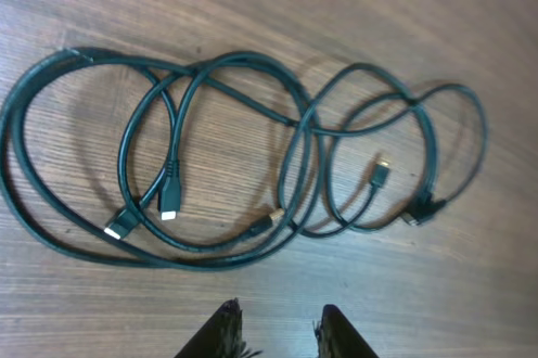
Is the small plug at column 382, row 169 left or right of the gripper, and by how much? I'd say 0.093 meters to the right.
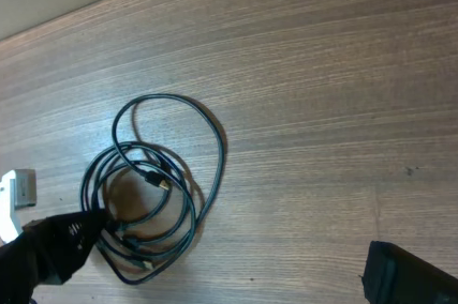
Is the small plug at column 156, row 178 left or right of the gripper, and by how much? I'd say 0.063 meters to the left.
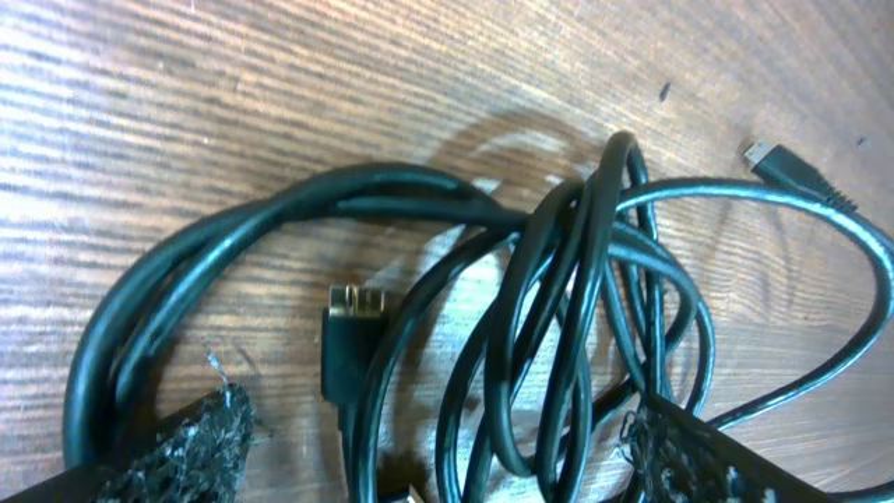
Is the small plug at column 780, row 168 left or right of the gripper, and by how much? I'd say 0.139 meters to the right.
